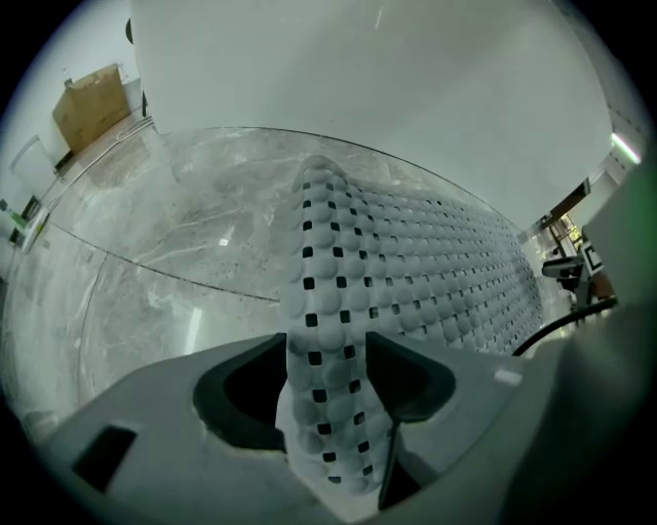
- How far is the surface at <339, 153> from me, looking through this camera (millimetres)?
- 265 mm
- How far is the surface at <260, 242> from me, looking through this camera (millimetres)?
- 154 mm
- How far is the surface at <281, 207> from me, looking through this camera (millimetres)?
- 179 mm
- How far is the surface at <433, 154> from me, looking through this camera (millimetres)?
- 285 mm
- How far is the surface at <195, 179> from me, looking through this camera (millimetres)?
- 177 mm
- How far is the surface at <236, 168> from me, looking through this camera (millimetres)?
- 200 mm
